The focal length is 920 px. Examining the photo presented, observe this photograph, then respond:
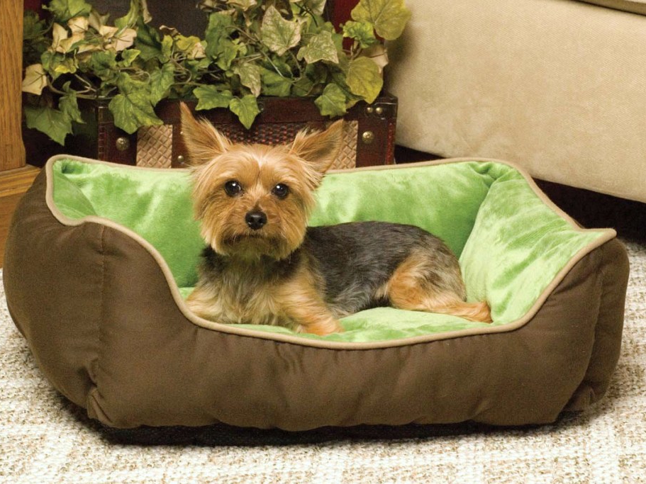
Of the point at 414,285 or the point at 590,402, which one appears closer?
the point at 590,402

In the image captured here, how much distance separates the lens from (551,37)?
9.16 ft

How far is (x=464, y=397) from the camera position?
172 cm

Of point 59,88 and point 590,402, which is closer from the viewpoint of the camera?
point 590,402

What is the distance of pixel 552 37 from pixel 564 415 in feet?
4.35

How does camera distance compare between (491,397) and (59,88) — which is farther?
(59,88)

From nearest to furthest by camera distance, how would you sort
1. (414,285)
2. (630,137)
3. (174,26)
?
(414,285) → (630,137) → (174,26)

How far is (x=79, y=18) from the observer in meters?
2.89

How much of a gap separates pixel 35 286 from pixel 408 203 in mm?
1115

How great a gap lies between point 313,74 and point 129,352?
155cm

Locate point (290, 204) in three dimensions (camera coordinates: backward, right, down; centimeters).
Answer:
(-202, -7, -8)

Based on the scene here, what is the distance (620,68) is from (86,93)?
1623 millimetres

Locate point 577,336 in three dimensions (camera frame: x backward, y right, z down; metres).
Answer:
(-1.76, 0.49, 0.18)

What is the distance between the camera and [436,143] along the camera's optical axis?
124 inches

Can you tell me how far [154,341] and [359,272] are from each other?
773 mm

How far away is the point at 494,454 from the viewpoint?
1.76 m

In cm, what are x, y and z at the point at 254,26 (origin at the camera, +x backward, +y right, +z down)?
(-293, -22, -68)

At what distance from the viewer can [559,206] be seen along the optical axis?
3.43 m

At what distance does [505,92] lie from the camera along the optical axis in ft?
9.62

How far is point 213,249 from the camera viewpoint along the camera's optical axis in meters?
2.03

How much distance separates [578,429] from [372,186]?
37.4 inches

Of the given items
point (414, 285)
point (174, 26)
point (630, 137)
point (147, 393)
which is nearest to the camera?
point (147, 393)

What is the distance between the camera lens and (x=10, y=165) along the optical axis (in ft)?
9.02
